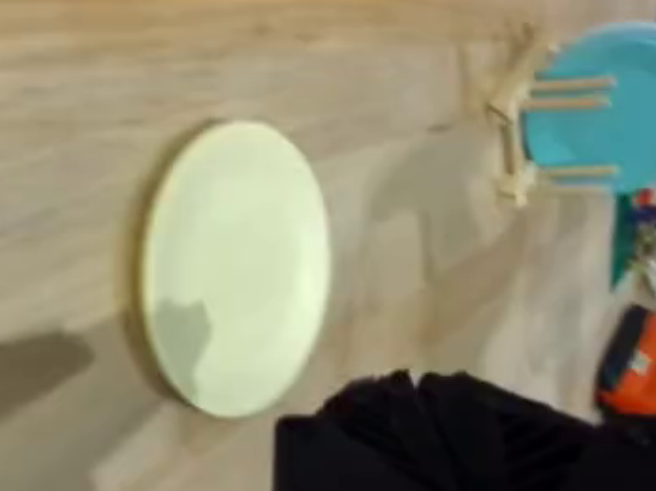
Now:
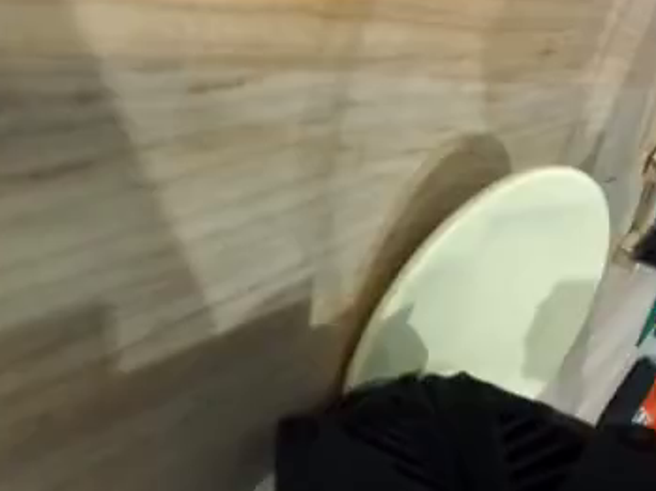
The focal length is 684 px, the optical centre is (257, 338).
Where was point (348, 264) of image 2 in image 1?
[100, 214]
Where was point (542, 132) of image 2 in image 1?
[299, 95]
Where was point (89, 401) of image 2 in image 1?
out of view
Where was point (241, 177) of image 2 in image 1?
out of view
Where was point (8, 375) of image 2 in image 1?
out of view
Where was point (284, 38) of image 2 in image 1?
out of view
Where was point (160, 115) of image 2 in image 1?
out of view
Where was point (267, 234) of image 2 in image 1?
out of view
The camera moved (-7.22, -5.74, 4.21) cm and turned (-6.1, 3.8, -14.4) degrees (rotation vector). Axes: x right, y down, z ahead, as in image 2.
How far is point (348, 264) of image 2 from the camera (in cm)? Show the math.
Same point in image 1: (100, 214)
Lens distortion: small
Corrected for the turn = (100, 214) rotated by (6.1, -3.8, 14.4) degrees = (94, 92)
Parallax in x = 94 − 348 = -254 px
Pixels from centre = 94 − 257 = -163 px
Depth = (focal length × move right − pixels from centre × move ahead) ÷ parallax = (684 × (-7.22) − (-163) × 4.21) ÷ (-254) = (-4938.48 − (-686.23)) ÷ (-254) = -4252.25 ÷ (-254) = 16.7 cm
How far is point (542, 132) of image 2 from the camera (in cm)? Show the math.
Same point in image 1: (299, 95)
Lens distortion: small
Corrected for the turn = (299, 95) rotated by (6.1, -3.8, 14.4) degrees = (326, 25)
Parallax in x = 326 − 542 = -216 px
Pixels from centre = 326 − 257 = 69 px
Depth = (focal length × move right − pixels from centre × move ahead) ÷ parallax = (684 × (-7.22) − 69 × 4.21) ÷ (-216) = (-4938.48 − 290.49) ÷ (-216) = -5228.97 ÷ (-216) = 24.2 cm
